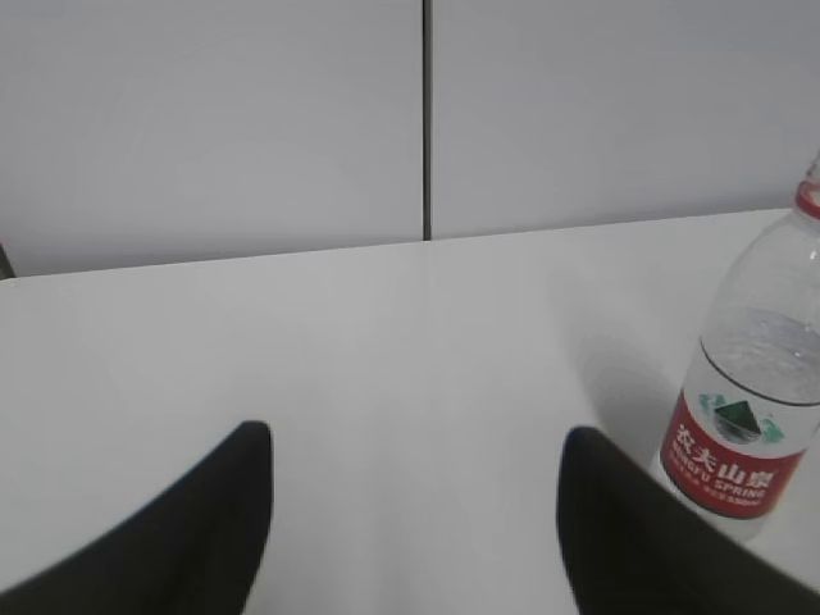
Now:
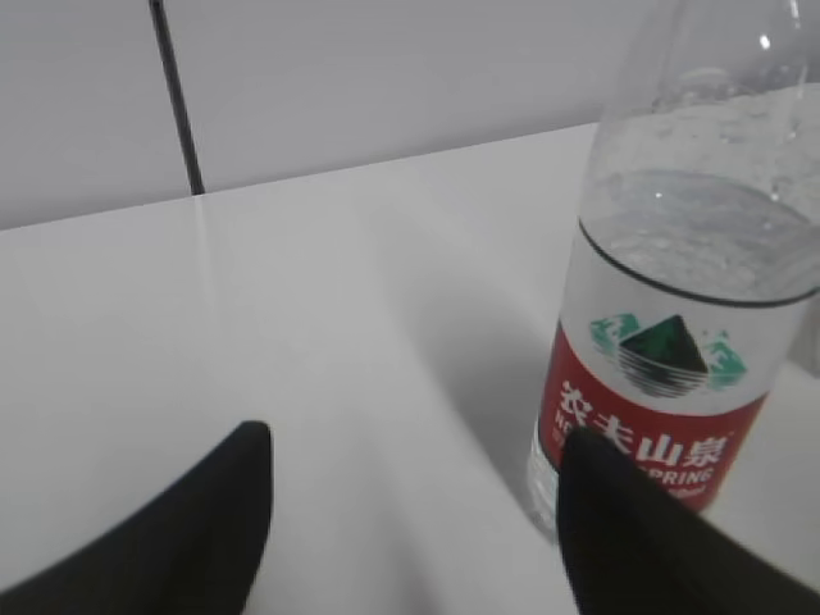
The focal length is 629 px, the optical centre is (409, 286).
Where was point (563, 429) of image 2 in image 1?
[676, 452]
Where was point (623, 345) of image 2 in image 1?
[715, 410]
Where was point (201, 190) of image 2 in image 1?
[429, 236]
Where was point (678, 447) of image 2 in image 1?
[742, 473]
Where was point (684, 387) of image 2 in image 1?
[747, 440]
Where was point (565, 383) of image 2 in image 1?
[681, 425]
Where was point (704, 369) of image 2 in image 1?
[759, 432]
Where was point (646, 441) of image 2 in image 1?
[724, 466]
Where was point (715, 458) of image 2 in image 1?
[766, 484]
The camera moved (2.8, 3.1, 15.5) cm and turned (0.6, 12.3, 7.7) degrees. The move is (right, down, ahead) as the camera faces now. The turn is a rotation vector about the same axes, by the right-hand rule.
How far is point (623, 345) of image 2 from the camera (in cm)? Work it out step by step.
In image 1: (715, 410)
Lens distortion: small
Without the rotation = (715, 410) rotated by (-0.6, -12.3, -7.7) degrees = (575, 377)
Disparity in x = 575 - 623 = -48 px
Pixels from centre = 575 - 409 = 166 px
Depth = (focal length * move right - pixels from centre * move ahead) / disparity = (629 * 2.8 - 166 * 15.5) / (-48) = (1761.2 - 2573) / (-48) = -811.8 / (-48) = 16.9 cm
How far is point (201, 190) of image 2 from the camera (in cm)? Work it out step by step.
In image 1: (429, 236)
Lens distortion: small
Without the rotation = (429, 236) rotated by (-0.6, -12.3, -7.7) degrees = (286, 249)
Disparity in x = 286 - 201 = 85 px
Pixels from centre = 286 - 409 = -123 px
Depth = (focal length * move right - pixels from centre * move ahead) / disparity = (629 * 2.8 - (-123) * 15.5) / 85 = (1761.2 - (-1906.5)) / 85 = 3667.7 / 85 = 43.1 cm
